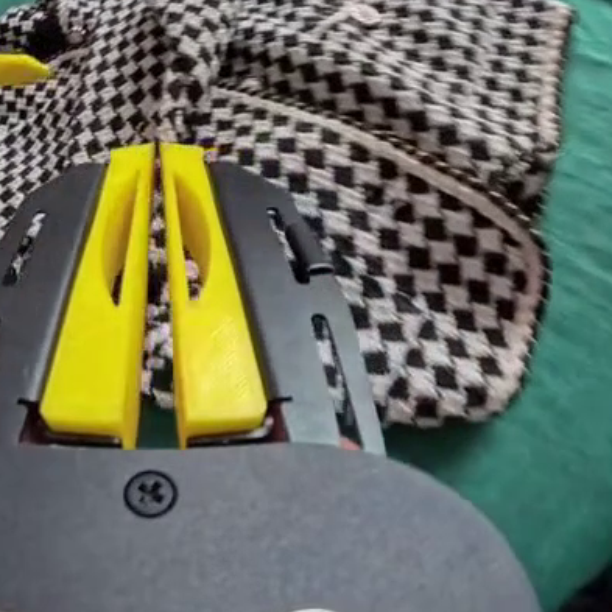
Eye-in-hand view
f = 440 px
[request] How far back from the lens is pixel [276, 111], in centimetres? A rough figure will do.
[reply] approximately 30 centimetres
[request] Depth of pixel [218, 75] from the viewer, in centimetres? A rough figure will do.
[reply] approximately 33 centimetres
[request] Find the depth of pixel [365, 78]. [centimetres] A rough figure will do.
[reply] approximately 29 centimetres
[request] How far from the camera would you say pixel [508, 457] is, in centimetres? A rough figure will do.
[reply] approximately 28 centimetres
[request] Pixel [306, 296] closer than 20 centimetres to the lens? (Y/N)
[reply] Y
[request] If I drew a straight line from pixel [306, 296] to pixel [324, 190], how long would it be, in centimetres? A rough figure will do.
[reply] approximately 21 centimetres
